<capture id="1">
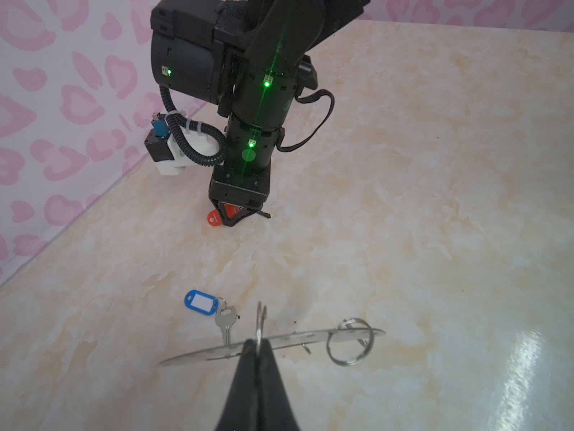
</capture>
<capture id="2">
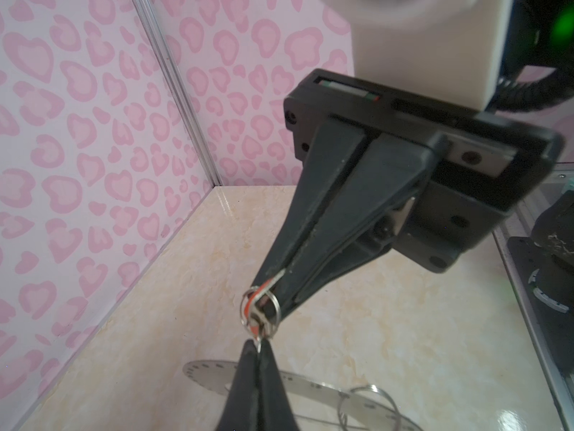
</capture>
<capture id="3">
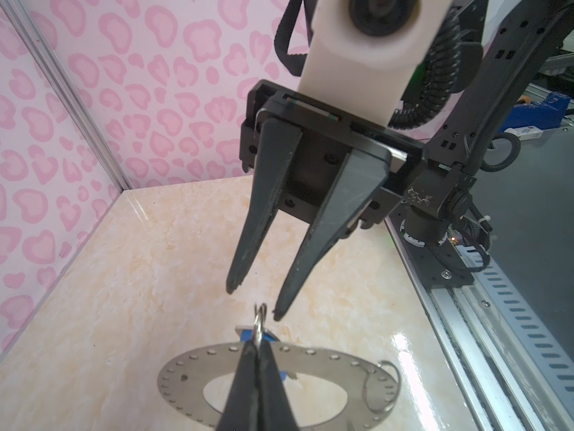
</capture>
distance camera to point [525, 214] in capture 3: 0.501 meters
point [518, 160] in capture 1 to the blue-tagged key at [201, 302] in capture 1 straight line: 0.444 meters
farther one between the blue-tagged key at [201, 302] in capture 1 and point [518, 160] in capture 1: Point [518, 160] in capture 1
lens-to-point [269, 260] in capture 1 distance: 0.316 meters
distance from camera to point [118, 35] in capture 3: 0.502 meters
